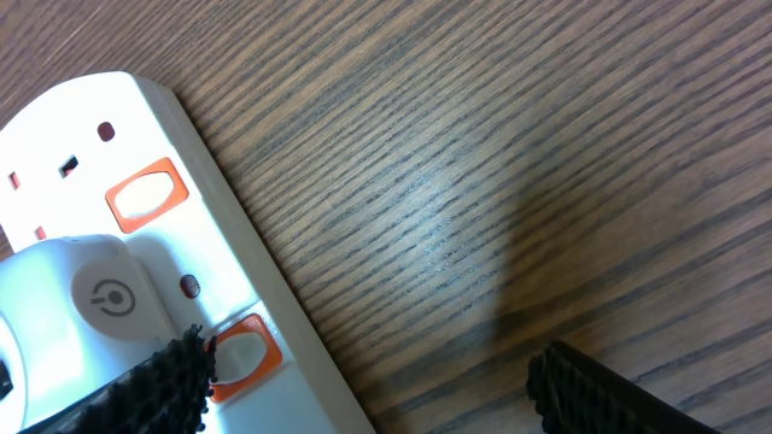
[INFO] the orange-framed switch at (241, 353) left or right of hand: left
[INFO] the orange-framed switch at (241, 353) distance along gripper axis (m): 0.009
